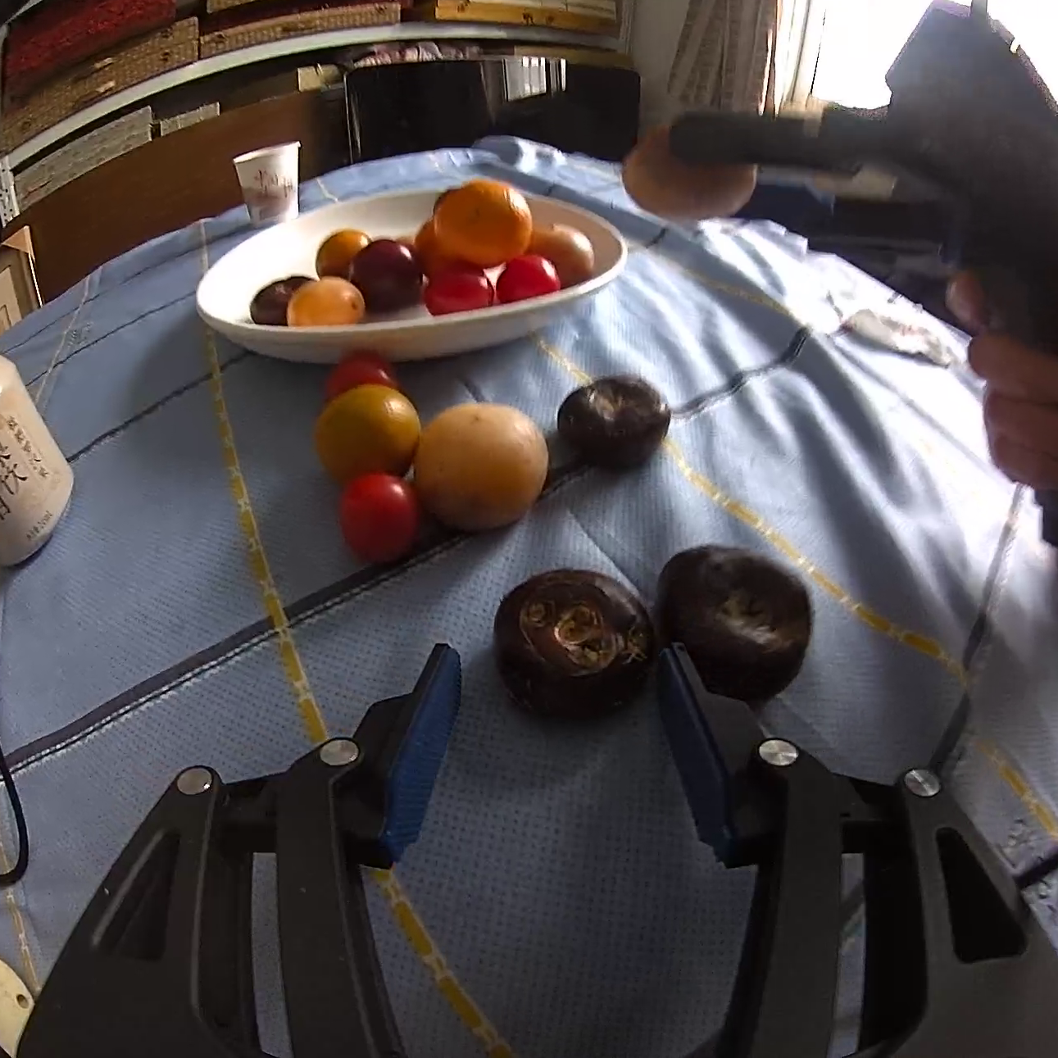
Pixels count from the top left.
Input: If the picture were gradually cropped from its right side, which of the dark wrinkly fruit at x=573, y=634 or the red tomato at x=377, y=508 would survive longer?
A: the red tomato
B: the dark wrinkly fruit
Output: A
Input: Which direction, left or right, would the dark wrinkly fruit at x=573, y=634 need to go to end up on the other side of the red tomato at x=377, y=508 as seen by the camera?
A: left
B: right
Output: A
